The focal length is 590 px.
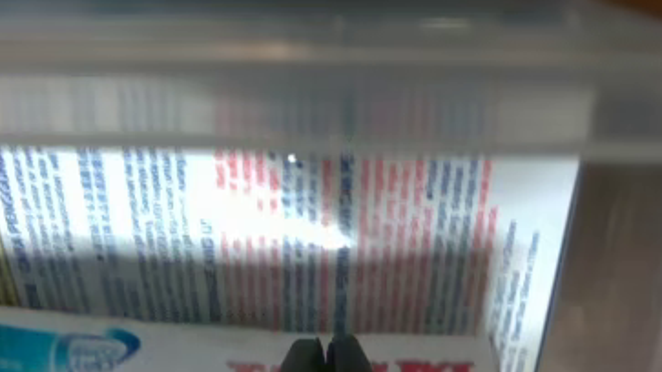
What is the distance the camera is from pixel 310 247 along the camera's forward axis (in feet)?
0.397

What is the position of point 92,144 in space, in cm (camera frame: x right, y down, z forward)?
(-4.6, -0.8, 11.2)

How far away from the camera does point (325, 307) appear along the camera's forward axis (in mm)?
127

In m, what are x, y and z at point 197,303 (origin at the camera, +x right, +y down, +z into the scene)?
(-0.028, 0.025, 0.125)

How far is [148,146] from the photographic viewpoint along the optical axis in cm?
11.3

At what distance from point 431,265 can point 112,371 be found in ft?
0.225

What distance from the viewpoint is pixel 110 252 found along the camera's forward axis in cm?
12.0

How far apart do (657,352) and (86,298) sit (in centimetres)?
15.2

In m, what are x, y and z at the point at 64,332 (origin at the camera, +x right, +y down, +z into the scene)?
(-0.056, 0.031, 0.124)

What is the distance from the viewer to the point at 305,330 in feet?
0.422

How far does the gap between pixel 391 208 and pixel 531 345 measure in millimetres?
48

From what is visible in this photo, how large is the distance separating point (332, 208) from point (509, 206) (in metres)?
0.036

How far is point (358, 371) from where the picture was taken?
8.0cm

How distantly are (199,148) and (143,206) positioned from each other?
1.7cm

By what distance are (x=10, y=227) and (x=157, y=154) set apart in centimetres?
3.5

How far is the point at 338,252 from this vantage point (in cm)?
12.2

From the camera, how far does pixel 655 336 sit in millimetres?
166

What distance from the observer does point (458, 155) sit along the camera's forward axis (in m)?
0.115
